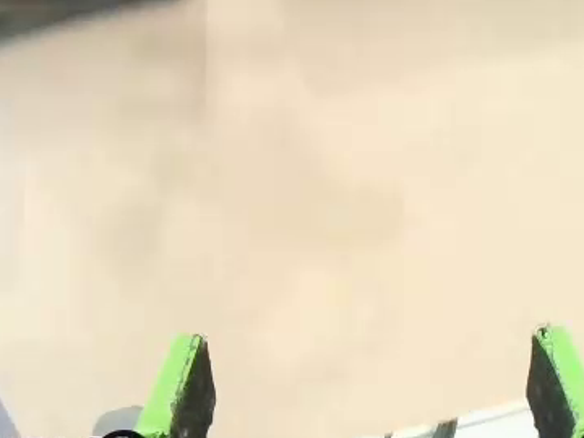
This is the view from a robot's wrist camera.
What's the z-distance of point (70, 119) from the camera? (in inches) 13.1 in
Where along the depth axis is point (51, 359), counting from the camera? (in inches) 15.0 in
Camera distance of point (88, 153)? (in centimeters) 33.8 cm
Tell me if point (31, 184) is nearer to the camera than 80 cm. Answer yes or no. Yes
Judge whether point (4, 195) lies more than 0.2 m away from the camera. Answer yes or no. Yes
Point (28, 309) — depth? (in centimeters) 37.2 cm
